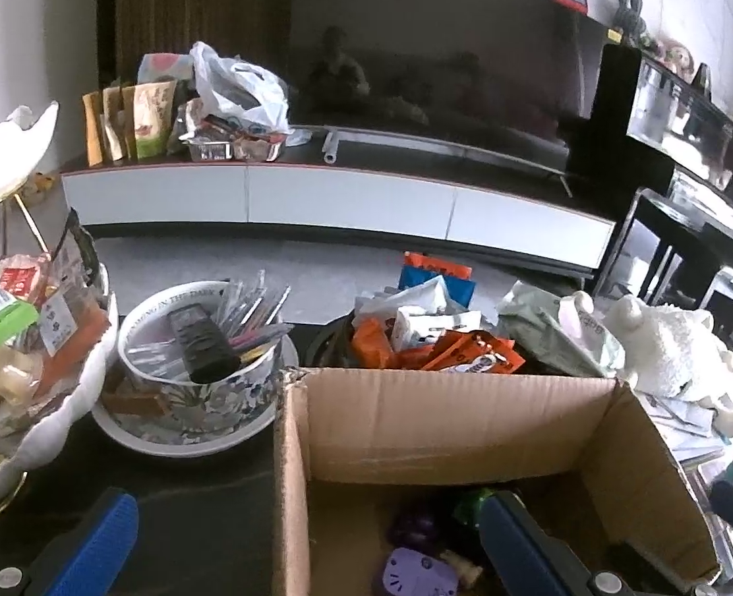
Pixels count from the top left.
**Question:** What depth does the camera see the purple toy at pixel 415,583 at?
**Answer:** Around 0.211 metres.

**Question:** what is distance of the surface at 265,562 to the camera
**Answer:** Around 0.235 metres.

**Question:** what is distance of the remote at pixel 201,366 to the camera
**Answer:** Around 0.266 metres.

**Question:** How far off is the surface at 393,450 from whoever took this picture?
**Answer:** Around 0.213 metres.

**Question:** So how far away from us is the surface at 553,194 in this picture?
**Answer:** Around 1.382 metres.

